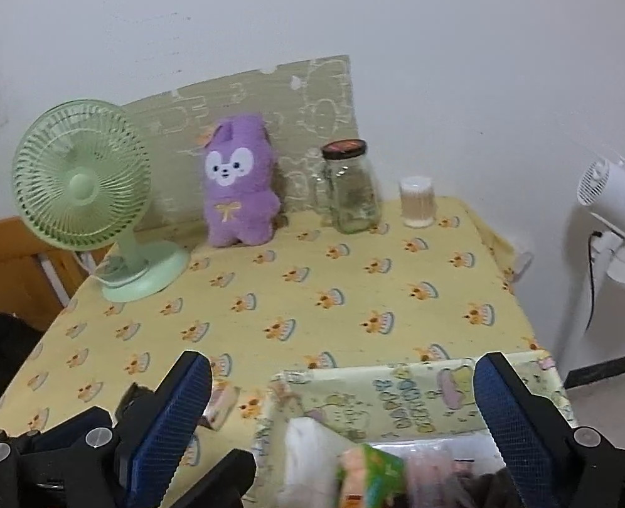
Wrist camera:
<question>Pixel [412, 462] is how far from the camera?</question>
<answer>The camera is separated from pixel [412, 462] by 242 millimeters.</answer>
<question>does pixel [356, 489] sit closer to the lens than pixel [232, 111] does
Yes or no?</question>
<answer>Yes.</answer>
<question>how far is it pixel [356, 489] to pixel [204, 172]</question>
<answer>Pixel [356, 489] and pixel [204, 172] are 571 millimeters apart.</answer>
<question>What's the distance to pixel [204, 172] from the camera position?</question>
<answer>From the viewpoint of this photo, pixel [204, 172] is 649 millimeters away.</answer>
